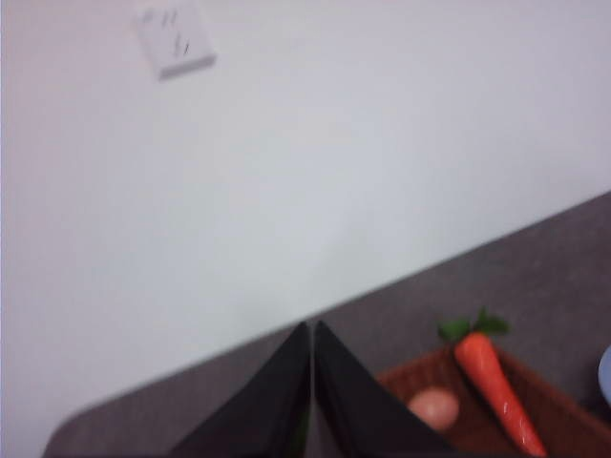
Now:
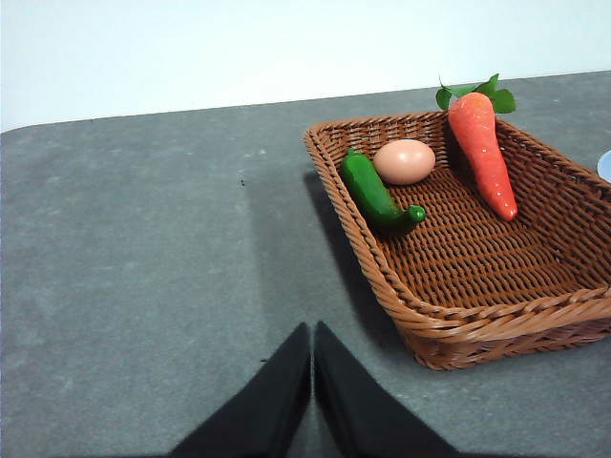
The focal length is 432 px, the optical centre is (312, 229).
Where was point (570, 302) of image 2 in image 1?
out of view
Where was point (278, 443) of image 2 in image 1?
on the gripper
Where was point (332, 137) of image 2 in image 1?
hidden
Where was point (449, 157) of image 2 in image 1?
[468, 388]
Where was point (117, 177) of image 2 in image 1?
out of view
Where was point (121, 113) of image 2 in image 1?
[160, 377]
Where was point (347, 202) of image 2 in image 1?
out of view
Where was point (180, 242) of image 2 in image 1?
out of view
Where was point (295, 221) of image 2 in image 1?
out of view
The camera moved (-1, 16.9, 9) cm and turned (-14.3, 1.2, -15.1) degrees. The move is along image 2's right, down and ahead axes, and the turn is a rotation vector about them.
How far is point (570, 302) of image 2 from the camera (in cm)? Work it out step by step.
Same point in image 1: out of view, so can't triangulate
Depth by eye: about 20.9 cm
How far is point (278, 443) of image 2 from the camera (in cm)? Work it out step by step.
Same point in image 1: it moves with the camera, so can't triangulate
Depth by eye: about 7.4 cm
